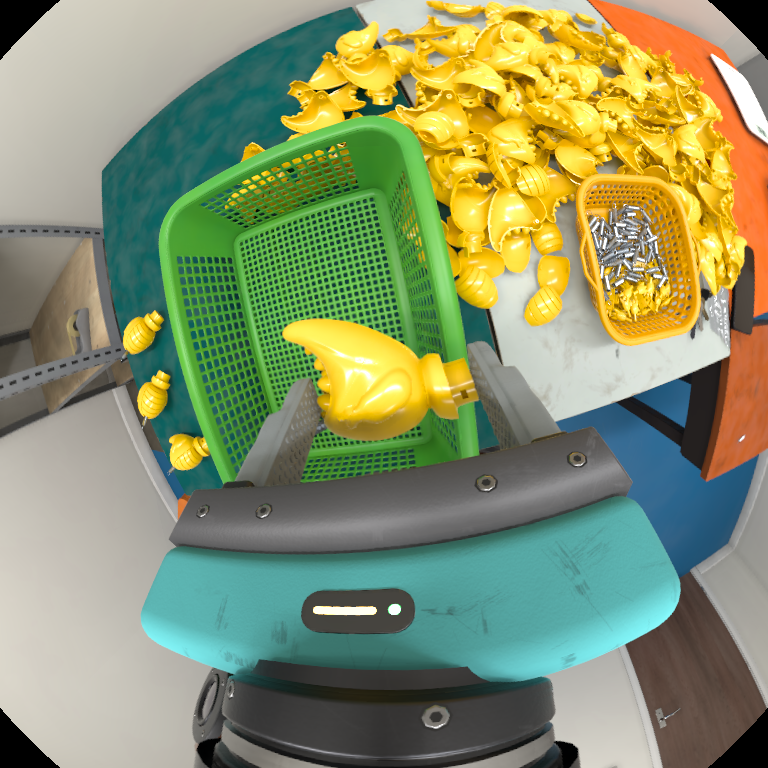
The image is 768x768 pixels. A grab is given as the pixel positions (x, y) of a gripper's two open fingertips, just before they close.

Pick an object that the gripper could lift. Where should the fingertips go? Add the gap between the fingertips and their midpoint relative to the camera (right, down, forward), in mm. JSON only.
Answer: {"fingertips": [[143, 373], [169, 417]], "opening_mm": 90, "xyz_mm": [-371, 18, 396]}

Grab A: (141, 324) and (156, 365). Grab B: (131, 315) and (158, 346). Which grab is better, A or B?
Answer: B

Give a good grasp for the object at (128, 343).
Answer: [[136, 355], [151, 310]]

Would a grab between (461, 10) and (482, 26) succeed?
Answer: Yes

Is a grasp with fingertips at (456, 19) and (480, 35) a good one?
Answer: No

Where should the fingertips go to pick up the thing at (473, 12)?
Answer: [[453, 20], [481, 15]]

